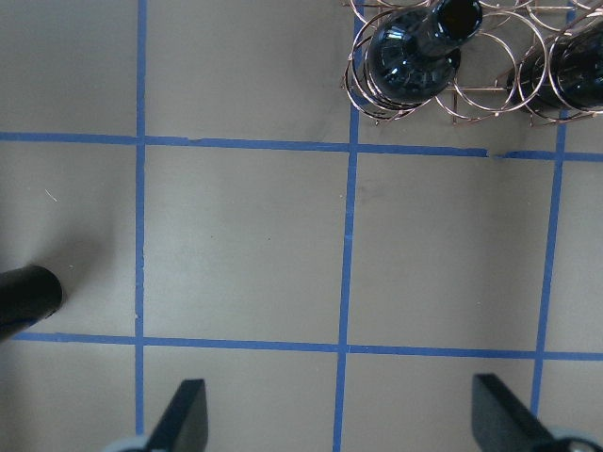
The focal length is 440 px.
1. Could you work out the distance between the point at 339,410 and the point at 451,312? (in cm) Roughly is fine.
roughly 18 centimetres
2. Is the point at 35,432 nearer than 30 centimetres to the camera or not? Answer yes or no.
no
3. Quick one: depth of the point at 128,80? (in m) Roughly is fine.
roughly 0.49 metres
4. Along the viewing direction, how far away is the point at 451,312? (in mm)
roughly 520 millimetres
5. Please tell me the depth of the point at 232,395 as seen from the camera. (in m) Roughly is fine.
roughly 0.53 metres
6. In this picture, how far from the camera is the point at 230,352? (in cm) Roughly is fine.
roughly 53 centimetres
